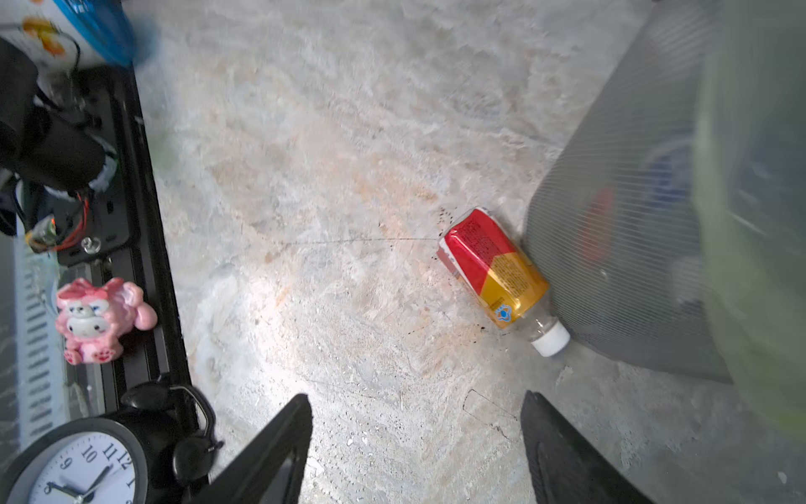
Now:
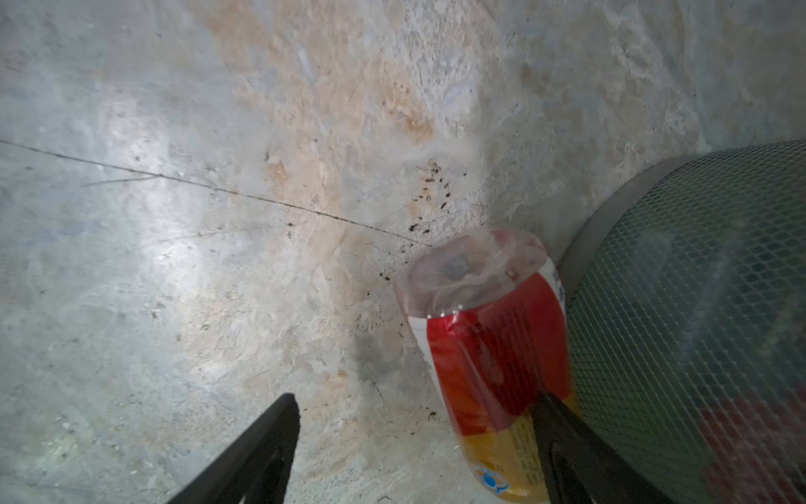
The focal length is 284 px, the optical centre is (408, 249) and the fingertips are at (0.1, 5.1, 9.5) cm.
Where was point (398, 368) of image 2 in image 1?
[454, 302]
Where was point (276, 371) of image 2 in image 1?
[396, 312]
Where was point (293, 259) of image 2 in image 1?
[395, 259]
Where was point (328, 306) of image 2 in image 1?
[412, 276]
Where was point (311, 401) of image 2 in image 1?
[415, 326]
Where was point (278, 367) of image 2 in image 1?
[397, 309]
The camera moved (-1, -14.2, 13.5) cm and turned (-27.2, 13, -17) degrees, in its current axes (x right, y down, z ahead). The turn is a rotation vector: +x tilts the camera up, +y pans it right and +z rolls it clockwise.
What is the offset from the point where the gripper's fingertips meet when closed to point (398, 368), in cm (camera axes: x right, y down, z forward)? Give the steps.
In image 1: (454, 302)
Lens distortion: small
Without the rotation = (454, 302) rotated by (27.2, -13, 17) degrees = (392, 167)
Disparity in y = 167 - 368 = -201 px
Pixels from centre = 167 - 249 = -82 px
Depth = (focal length * move down - pixels from centre * move ahead) / disparity = (284 * (-14.2) - (-82) * 13.5) / (-201) = (-4032.8 - (-1107)) / (-201) = -2925.8 / (-201) = 14.6 cm
Right of the camera: about -0.5 cm
Down from the camera: about 5.7 cm
Offset = (right, down, depth) - fingertips = (-0.5, 5.7, 14.6) - (0.1, 5.1, 9.5) = (-0.6, 0.6, 5.1) cm
Between the fingers? no
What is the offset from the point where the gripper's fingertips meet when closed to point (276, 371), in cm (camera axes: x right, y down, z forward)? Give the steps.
In image 1: (396, 312)
Lens distortion: small
Without the rotation = (396, 312) rotated by (27.2, -13, 17) degrees = (331, 159)
Disparity in y = 159 - 371 = -212 px
Pixels from centre = 159 - 249 = -90 px
Depth = (focal length * move down - pixels from centre * move ahead) / disparity = (284 * (-14.2) - (-90) * 13.5) / (-212) = (-4032.8 - (-1215)) / (-212) = -2817.8 / (-212) = 13.3 cm
Right of the camera: about -6.3 cm
Down from the camera: about 5.4 cm
Offset = (right, down, depth) - fingertips = (-6.3, 5.4, 13.3) - (0.1, 5.1, 9.5) = (-6.4, 0.3, 3.8) cm
Between the fingers? no
